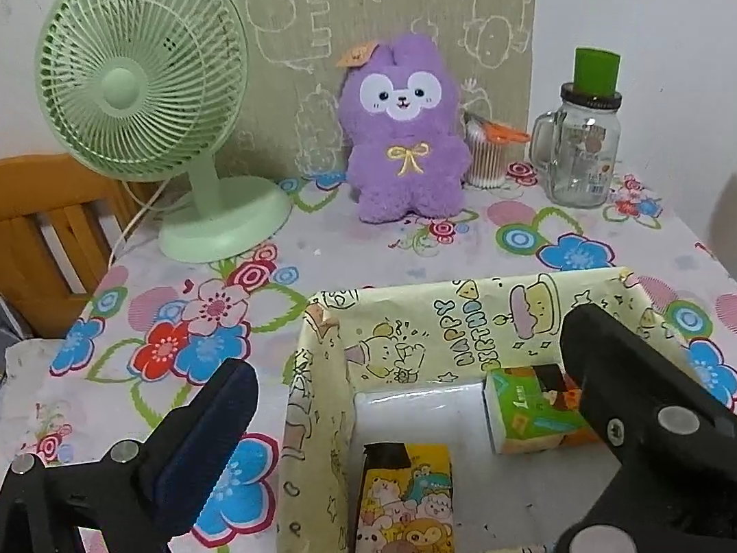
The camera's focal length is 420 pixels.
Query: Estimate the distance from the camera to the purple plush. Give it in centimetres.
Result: 44 cm
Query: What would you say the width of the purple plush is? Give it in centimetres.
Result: 12 cm
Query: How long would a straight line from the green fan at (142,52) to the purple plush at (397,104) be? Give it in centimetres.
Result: 27 cm
